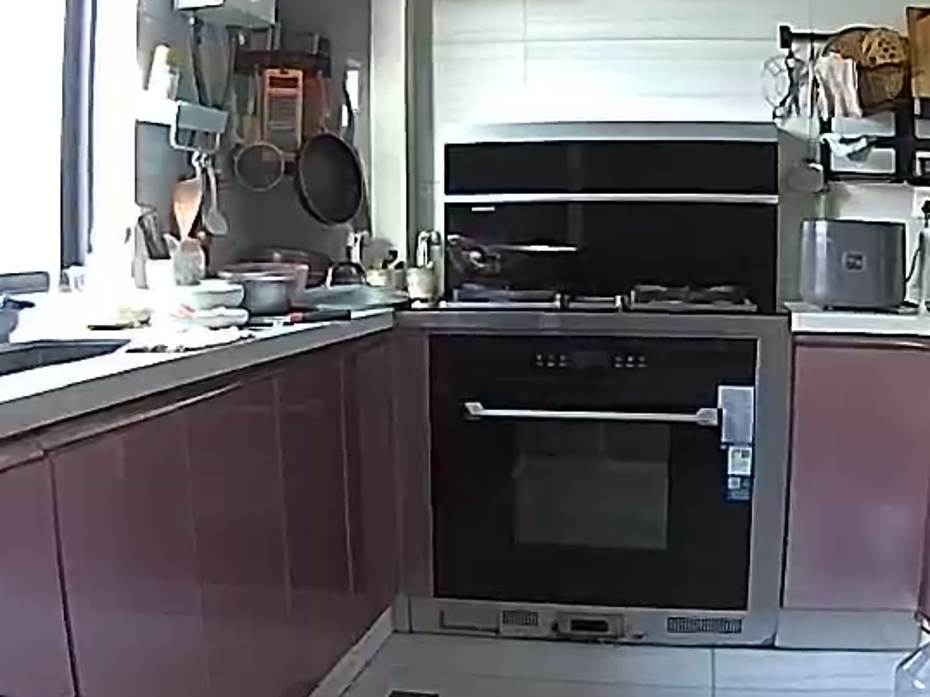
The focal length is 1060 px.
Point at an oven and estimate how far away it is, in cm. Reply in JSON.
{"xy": [602, 460], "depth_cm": 239.4}
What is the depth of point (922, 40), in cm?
257.7
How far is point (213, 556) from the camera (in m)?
1.535
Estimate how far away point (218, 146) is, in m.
2.497
